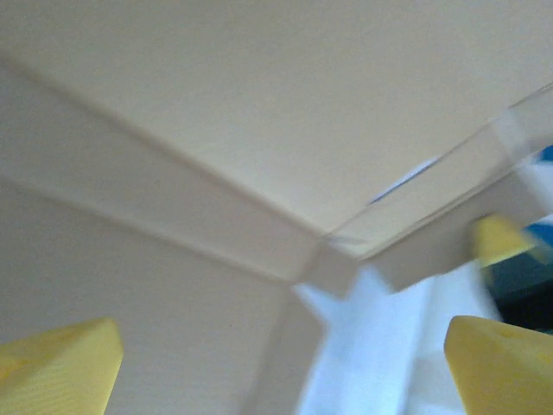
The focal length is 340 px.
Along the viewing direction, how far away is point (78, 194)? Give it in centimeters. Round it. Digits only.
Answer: 19
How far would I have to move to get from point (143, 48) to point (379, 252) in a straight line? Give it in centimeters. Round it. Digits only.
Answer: 27
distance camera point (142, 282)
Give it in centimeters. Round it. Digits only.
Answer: 23
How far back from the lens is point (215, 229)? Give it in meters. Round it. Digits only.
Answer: 0.27
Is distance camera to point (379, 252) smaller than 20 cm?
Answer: No.
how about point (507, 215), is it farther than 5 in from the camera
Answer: Yes.
